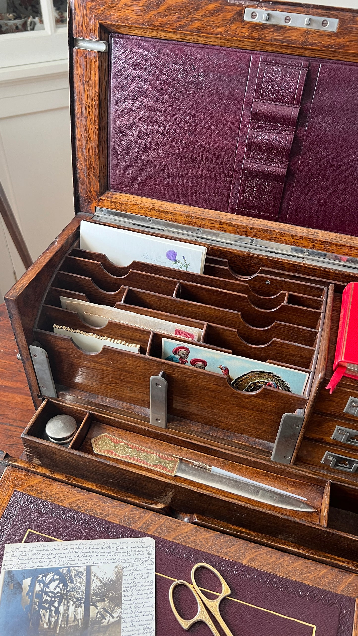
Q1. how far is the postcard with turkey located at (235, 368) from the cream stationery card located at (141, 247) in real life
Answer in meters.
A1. 0.177

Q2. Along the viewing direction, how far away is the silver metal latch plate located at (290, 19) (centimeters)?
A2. 55.0

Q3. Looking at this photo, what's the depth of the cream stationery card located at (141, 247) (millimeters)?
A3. 672

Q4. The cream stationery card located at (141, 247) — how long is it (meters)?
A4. 0.135

